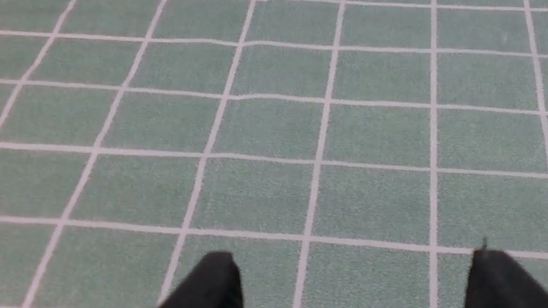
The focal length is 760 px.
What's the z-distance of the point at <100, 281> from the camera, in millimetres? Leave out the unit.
283

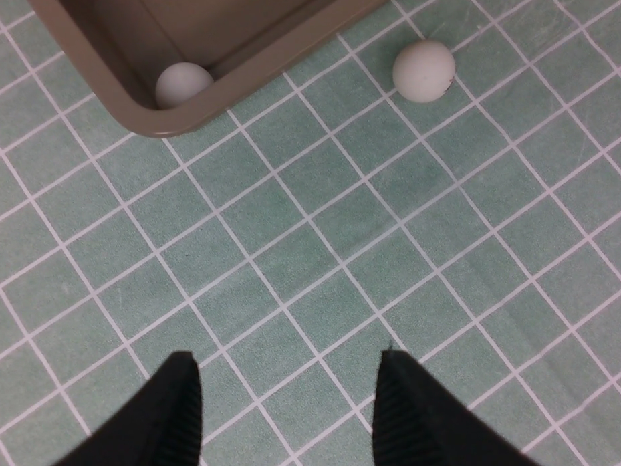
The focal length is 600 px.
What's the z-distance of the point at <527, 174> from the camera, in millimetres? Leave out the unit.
411

